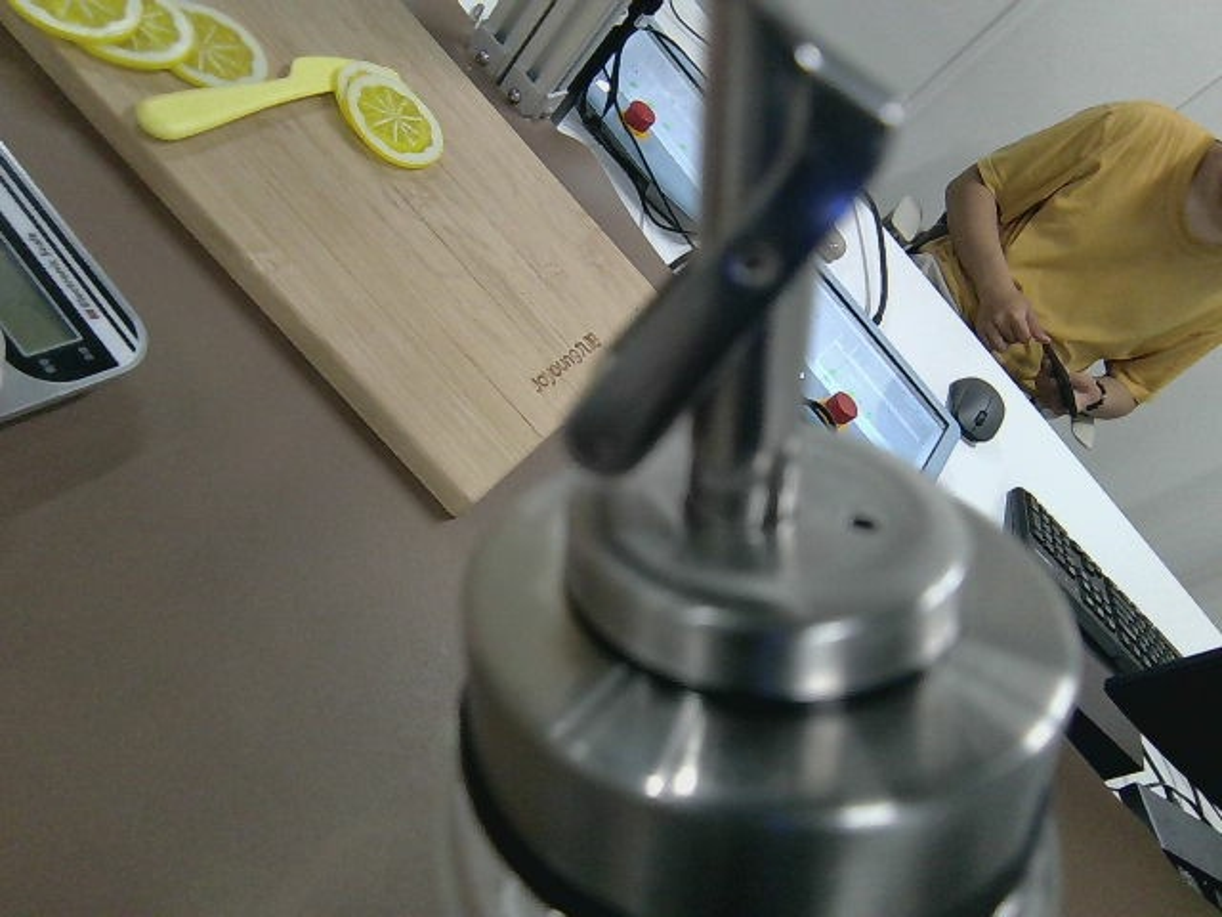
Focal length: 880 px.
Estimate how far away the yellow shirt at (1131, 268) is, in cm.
166.4
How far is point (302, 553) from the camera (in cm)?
35.8
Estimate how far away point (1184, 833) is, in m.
0.738
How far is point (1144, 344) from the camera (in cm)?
166.0
